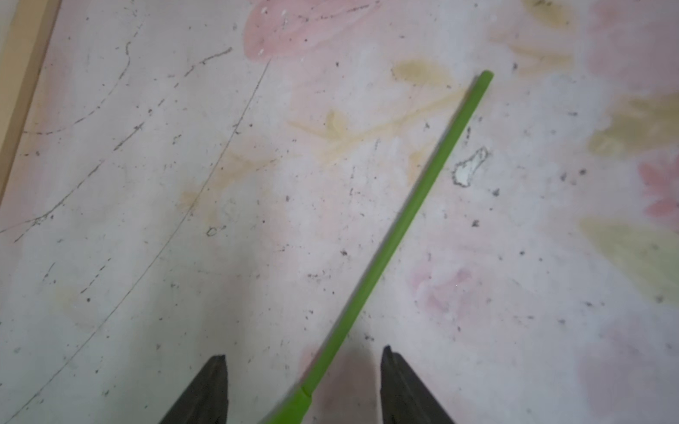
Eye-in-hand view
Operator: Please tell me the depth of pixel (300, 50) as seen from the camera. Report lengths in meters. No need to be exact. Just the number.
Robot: 0.14
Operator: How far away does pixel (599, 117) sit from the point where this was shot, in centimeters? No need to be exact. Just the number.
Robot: 12
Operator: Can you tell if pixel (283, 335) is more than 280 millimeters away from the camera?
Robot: No.
